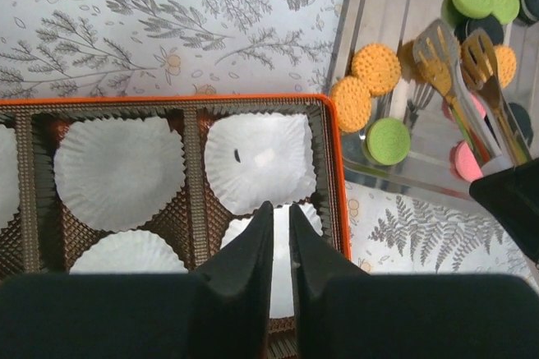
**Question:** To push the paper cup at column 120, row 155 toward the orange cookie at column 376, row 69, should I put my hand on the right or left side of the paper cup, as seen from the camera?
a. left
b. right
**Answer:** a

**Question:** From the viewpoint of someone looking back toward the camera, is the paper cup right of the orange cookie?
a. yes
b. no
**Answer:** a

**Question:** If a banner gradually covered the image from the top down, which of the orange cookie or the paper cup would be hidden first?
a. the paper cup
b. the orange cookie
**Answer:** b

